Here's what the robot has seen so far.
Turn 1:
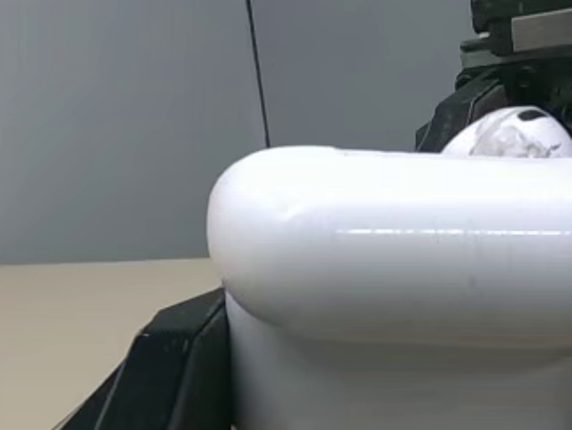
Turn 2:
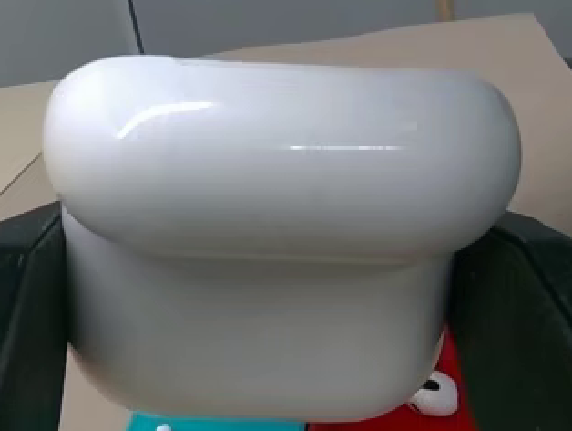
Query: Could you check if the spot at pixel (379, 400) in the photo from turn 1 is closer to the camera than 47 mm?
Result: No.
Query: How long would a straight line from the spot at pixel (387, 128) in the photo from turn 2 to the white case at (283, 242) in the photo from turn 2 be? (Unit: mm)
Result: 15 mm.
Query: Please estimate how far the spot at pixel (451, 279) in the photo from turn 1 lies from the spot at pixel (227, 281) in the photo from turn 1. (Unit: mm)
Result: 23 mm.
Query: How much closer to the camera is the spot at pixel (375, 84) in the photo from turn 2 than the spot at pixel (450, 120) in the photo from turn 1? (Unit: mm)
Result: 81 mm.
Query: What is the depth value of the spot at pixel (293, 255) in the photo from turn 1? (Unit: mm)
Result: 70 mm.
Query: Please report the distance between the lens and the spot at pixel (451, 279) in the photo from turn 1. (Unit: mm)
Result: 70 mm.
